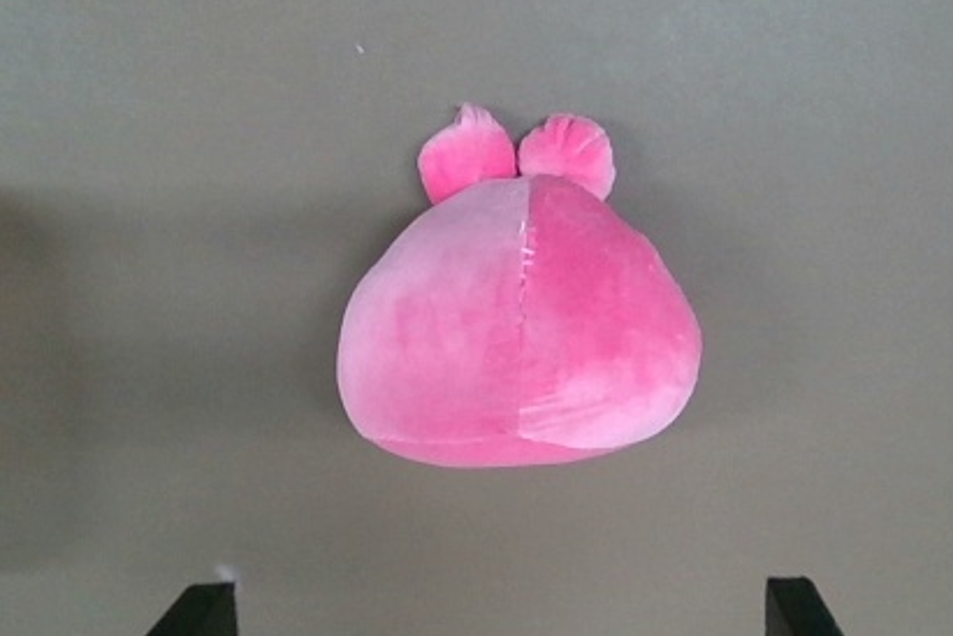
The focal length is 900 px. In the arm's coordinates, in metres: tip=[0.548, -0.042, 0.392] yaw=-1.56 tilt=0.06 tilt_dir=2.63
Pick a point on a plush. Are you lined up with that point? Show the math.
Plush: at (518, 335)
Where the gripper would land: (550, 302)
Offset right in the image ≈ -0.015 m
Offset up in the image ≈ -0.015 m
Image right, in the arm's axes = (cos(yaw), sin(yaw)) = (cos(-1.56), sin(-1.56)) = (0.011, -1.000)
Image up, in the arm's axes = (-sin(yaw), cos(yaw)) = (1.000, 0.011)
Move = offset right * image right + offset up * image up = -0.015 * (0.011, -1.000) + (-0.015) * (1.000, 0.011) = (-0.015, 0.015) m
Target = tip + move = (0.548, -0.042) + (-0.015, 0.015) = (0.533, -0.027) m
Distance to move = sqrt((-0.015)^2 + 0.015^2) = 0.021 m
Lined up (within 0.02 m)? 0.021 >= 0.02, so no
